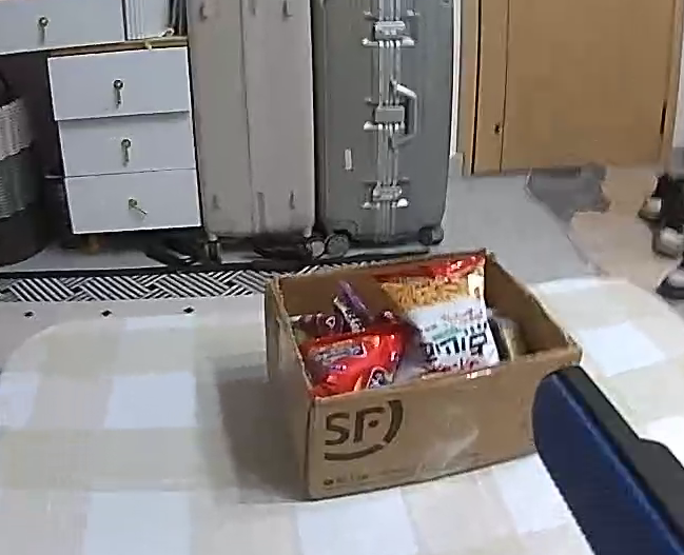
The distance from the camera to point column 467, row 107 is 2.67 m.
Checking point column 108, row 185 against point column 220, row 471, the farther from the camera turns out to be point column 108, row 185.
Of point column 161, row 177 and point column 578, row 40, the camera is farther from point column 578, row 40.
